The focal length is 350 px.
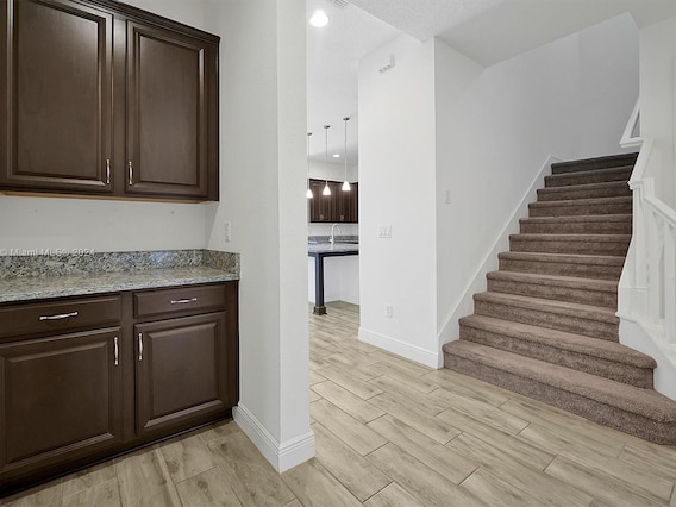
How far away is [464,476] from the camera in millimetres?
1676

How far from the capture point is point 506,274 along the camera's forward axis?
3505mm

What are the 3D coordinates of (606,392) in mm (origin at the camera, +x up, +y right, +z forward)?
(-854, 1648, 2202)

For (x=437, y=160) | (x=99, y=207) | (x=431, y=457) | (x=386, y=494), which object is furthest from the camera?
(x=437, y=160)

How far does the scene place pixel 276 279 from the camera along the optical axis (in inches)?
66.7

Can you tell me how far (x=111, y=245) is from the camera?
2181 mm

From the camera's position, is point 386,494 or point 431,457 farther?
point 431,457

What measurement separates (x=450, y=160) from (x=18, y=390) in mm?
3250

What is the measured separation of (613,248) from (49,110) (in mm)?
4413

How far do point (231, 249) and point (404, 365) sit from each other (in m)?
1.85

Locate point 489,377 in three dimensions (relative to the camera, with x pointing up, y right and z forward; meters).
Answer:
(-0.97, 1.18, 2.74)

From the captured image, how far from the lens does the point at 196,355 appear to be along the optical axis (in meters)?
1.94

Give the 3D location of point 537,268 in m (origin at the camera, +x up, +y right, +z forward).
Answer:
(-0.15, 2.00, 3.56)

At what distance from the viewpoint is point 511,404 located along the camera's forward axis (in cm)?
242

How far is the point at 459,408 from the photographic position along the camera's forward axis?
7.66ft

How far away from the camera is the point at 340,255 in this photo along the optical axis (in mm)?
5217

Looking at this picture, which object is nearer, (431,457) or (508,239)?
(431,457)

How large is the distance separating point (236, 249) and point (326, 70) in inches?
107

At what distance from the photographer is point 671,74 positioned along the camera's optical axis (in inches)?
112

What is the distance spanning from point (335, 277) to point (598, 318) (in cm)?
375

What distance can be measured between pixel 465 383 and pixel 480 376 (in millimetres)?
158

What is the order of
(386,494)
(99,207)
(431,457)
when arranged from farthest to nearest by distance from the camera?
(99,207)
(431,457)
(386,494)
